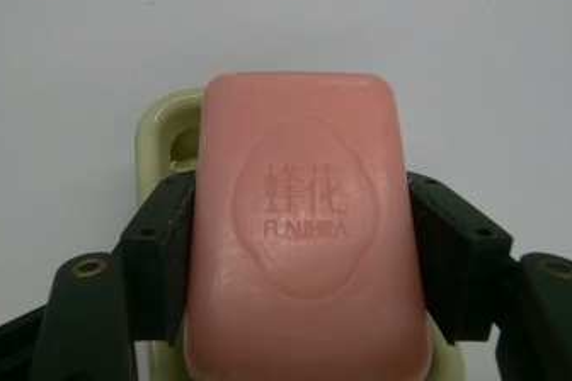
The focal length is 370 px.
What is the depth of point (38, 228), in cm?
14.7
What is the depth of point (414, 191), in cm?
8.2
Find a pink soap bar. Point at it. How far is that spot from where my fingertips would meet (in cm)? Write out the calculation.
Where the fingertips would meet: pixel (288, 201), depth ≈ 11.4 cm
Pink soap bar: pixel (305, 305), depth ≈ 6.7 cm
Ahead = object depth - fingertip depth = 6.7 - 11.4 = -4.7 cm
Right of the fingertips ≈ -0.1 cm
Down from the fingertips ≈ 1.6 cm
Total distance = √(ahead² + right² + down²) = √((-4.7)² + (-0.1)² + 1.6²) = 5.0 cm
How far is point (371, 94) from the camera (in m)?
0.08
